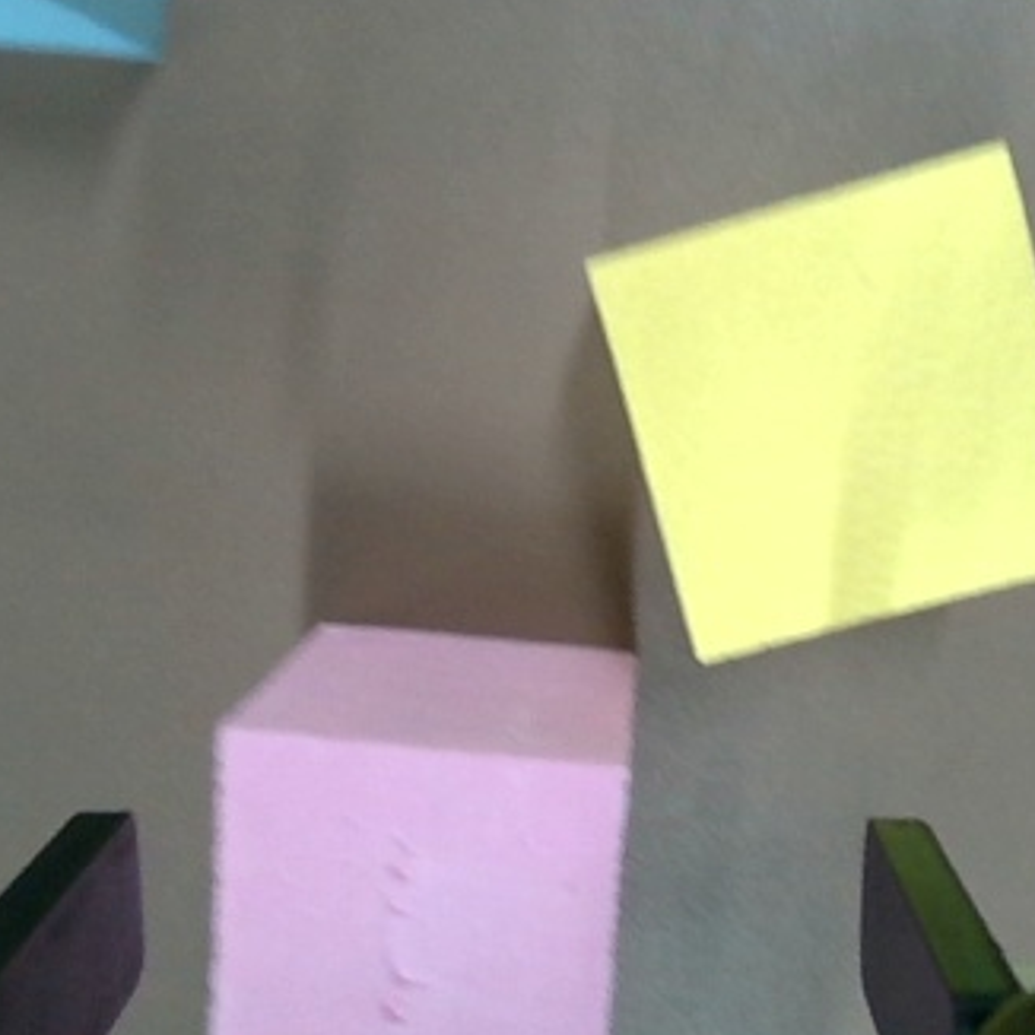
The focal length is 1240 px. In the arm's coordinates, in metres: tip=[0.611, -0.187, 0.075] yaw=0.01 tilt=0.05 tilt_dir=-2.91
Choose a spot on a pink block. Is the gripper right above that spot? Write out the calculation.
Pink block: pixel (423, 788)
Going straight down, the gripper lands at: (517, 816)
Offset right in the picture ~ -0.014 m
Offset up in the picture ~ 0.005 m
Picture right, in the arm's axes = (cos(yaw), sin(yaw)) = (cos(0.01), sin(0.01)) = (1.000, 0.010)
Picture up, in the arm's axes = (-sin(yaw), cos(yaw)) = (-0.010, 1.000)
Move = offset right * picture right + offset up * picture up = -0.014 * (1.000, 0.010) + 0.005 * (-0.010, 1.000) = (-0.014, 0.005) m
Target = tip + move = (0.611, -0.187) + (-0.014, 0.005) = (0.597, -0.182) m
Length of the move = sqrt((-0.014)**2 + 0.005**2) = 0.015 m
Lined up (within 0.02 m)? 0.015 < 0.02, so yes
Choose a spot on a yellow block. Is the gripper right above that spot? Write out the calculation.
Yellow block: pixel (846, 401)
Going straight down, the gripper lands at: (517, 816)
Offset right in the picture ~ 0.050 m
Offset up in the picture ~ 0.064 m
Picture right, in the arm's axes = (cos(yaw), sin(yaw)) = (cos(0.01), sin(0.01)) = (1.000, 0.010)
Picture up, in the arm's axes = (-sin(yaw), cos(yaw)) = (-0.010, 1.000)
Move = offset right * picture right + offset up * picture up = 0.050 * (1.000, 0.010) + 0.064 * (-0.010, 1.000) = (0.049, 0.065) m
Target = tip + move = (0.611, -0.187) + (0.049, 0.065) = (0.660, -0.122) m
Length of the move = sqrt(0.049**2 + 0.065**2) = 0.081 m
Lined up (within 0.02 m)? 0.081 >= 0.02, so no
